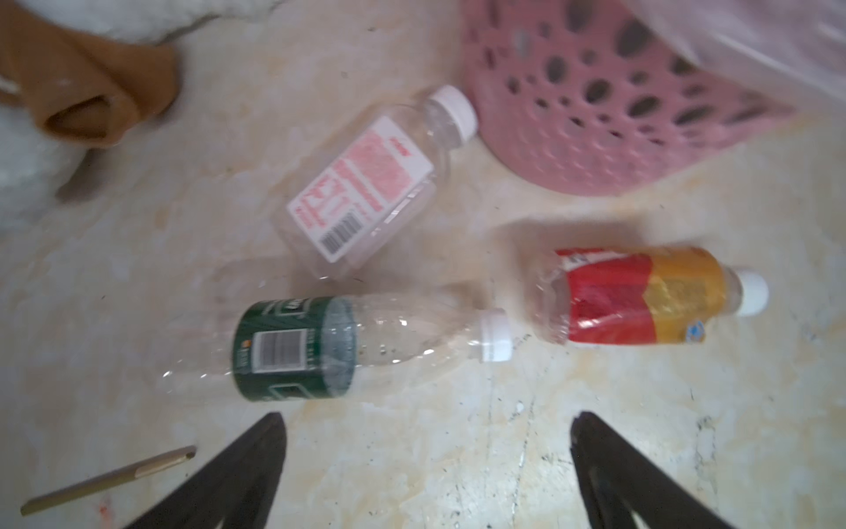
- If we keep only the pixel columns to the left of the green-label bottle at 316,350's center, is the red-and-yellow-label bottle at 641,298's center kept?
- no
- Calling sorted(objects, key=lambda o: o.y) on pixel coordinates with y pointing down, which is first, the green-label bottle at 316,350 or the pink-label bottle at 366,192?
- the pink-label bottle
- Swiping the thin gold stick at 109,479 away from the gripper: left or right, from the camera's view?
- left
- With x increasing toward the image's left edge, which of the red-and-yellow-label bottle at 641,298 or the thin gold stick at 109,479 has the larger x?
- the thin gold stick
